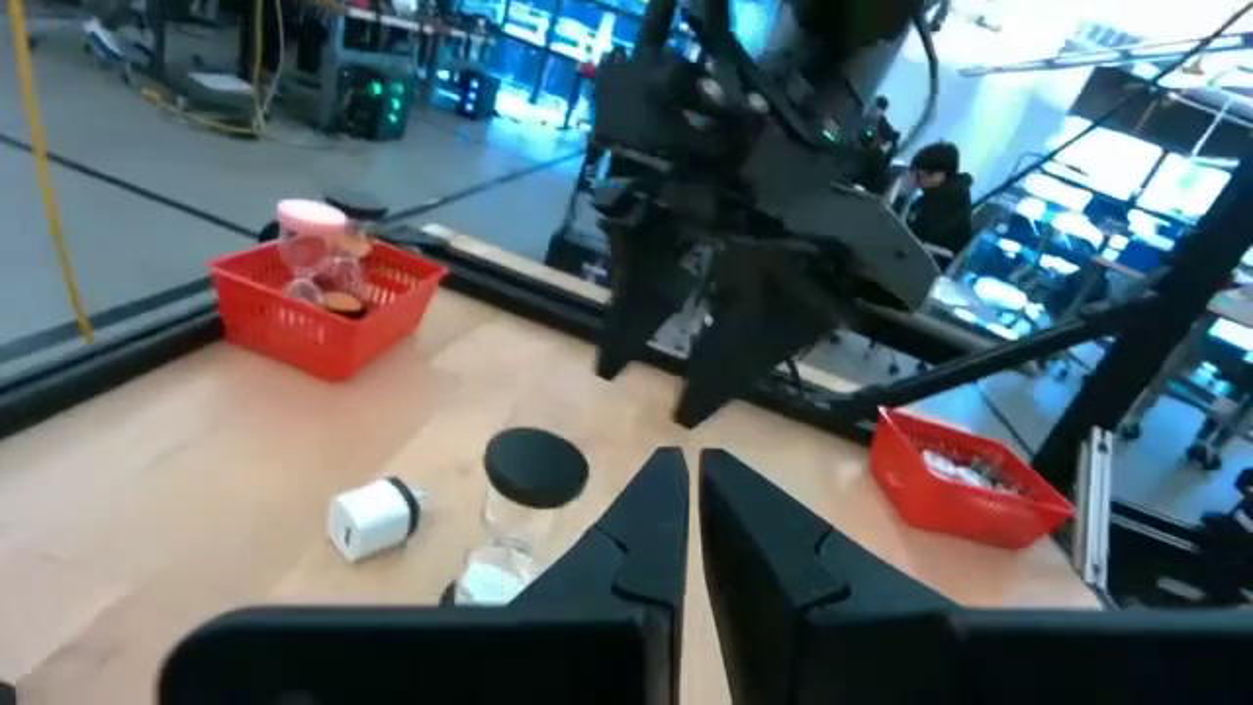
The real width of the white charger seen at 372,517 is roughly 3.3 cm.
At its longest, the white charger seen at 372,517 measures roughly 4.6 cm.
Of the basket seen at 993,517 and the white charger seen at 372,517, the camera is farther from the basket.
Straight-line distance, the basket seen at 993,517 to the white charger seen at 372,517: 49.2 cm.
